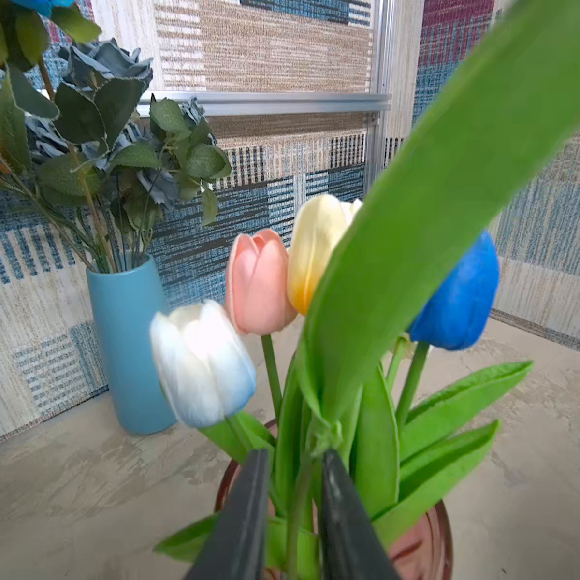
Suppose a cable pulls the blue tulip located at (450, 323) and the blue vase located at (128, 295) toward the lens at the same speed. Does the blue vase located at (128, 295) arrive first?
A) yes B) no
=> B
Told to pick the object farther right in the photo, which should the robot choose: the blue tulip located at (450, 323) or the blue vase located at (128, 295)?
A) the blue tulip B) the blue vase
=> A
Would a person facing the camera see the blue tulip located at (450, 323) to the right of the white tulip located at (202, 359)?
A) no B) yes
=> A
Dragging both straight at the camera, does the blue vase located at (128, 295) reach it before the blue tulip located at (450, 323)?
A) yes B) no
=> B
